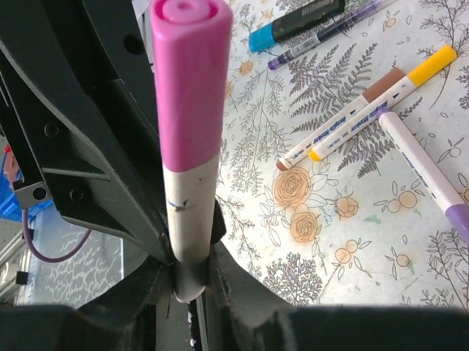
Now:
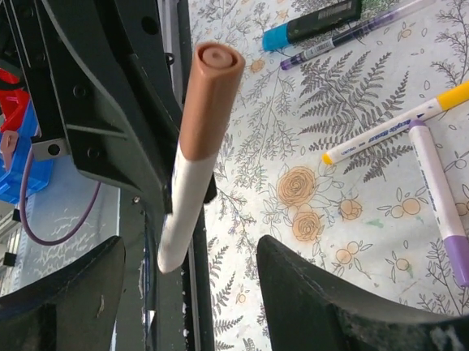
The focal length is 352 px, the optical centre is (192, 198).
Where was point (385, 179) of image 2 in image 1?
[380, 173]
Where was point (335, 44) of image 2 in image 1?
[321, 39]
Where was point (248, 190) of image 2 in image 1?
[245, 193]
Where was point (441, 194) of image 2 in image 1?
[437, 184]
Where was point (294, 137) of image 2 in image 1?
[287, 137]
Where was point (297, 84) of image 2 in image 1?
[286, 83]
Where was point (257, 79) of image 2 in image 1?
[247, 81]
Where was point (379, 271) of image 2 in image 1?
[379, 268]
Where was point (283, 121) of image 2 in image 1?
[275, 122]
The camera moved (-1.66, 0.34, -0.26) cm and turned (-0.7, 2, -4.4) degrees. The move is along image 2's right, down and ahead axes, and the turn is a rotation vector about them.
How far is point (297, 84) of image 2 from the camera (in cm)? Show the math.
In image 1: (286, 83)
Lens distortion: small
With the camera's turn undone = (286, 83) rotated by (0.7, -2, 4.4) degrees = (282, 86)
Shift in x = 282 − 297 = -15 px
Pixels from centre = 282 − 192 = 90 px
Depth = (focal length × move right − pixels from centre × move ahead) ÷ shift = (352 × (-1.66) − 90 × (-0.26)) ÷ (-15) = (-584.32 − (-23.4)) ÷ (-15) = -560.92 ÷ (-15) = 37.4 cm
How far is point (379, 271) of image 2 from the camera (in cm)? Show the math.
In image 1: (379, 268)
Lens distortion: small
With the camera's turn undone = (379, 268) rotated by (0.7, -2, 4.4) degrees = (357, 276)
Shift in x = 357 − 379 = -22 px
Pixels from centre = 357 − 192 = 165 px
Depth = (focal length × move right − pixels from centre × move ahead) ÷ shift = (352 × (-1.66) − 165 × (-0.26)) ÷ (-22) = (-584.32 − (-42.9)) ÷ (-22) = -541.42 ÷ (-22) = 24.6 cm
